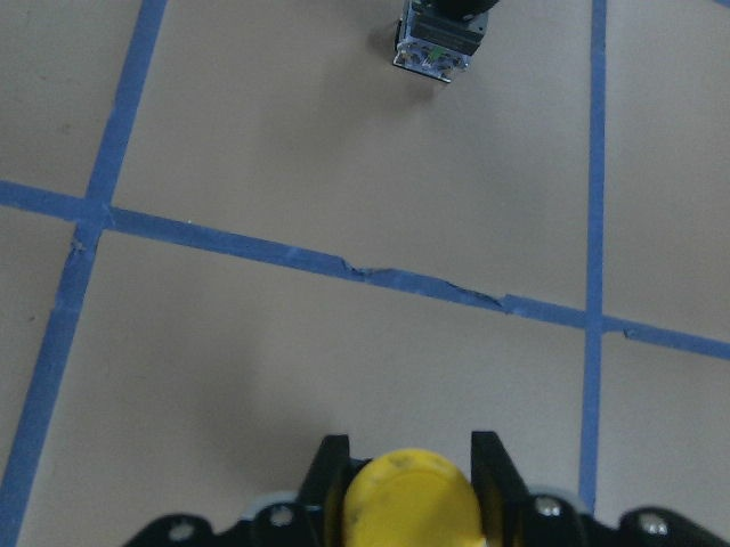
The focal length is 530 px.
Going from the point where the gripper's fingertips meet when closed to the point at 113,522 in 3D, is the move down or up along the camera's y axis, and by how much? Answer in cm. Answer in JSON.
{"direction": "down", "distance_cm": 3.4}

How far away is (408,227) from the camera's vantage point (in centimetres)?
25.1

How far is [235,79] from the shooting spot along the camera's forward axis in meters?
0.240

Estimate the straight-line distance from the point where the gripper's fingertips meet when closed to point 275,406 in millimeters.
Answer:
77

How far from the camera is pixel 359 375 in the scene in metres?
0.231

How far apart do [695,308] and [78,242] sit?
306 mm

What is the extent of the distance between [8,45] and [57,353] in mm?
129

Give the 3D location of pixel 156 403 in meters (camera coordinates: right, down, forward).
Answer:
(-0.082, 0.051, 0.206)

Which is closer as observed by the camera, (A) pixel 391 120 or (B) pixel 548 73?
(A) pixel 391 120

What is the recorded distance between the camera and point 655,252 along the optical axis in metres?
0.289

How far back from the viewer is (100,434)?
0.199m

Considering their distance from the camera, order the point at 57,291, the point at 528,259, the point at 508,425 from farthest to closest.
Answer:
1. the point at 528,259
2. the point at 508,425
3. the point at 57,291

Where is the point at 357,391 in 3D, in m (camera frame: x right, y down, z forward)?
(-0.004, 0.051, 0.229)

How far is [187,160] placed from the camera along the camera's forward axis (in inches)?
8.95

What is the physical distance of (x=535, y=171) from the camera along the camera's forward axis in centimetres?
27.7

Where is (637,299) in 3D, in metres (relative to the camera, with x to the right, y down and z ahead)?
(0.142, 0.013, 0.280)

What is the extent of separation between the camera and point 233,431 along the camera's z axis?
0.696ft

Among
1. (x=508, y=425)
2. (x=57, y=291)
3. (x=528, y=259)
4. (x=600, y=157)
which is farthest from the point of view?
(x=600, y=157)

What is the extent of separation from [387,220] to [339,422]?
93mm

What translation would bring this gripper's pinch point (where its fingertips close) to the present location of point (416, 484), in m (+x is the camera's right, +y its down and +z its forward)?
(0.001, -0.004, -0.025)

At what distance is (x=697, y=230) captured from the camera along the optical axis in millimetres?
301

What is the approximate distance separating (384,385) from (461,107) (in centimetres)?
14.5

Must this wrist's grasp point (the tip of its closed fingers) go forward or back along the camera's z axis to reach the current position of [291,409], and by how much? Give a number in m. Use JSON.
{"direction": "forward", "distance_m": 0.060}

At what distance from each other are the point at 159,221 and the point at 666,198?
268mm

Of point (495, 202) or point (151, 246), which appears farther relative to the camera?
point (495, 202)

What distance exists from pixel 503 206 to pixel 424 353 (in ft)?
0.283
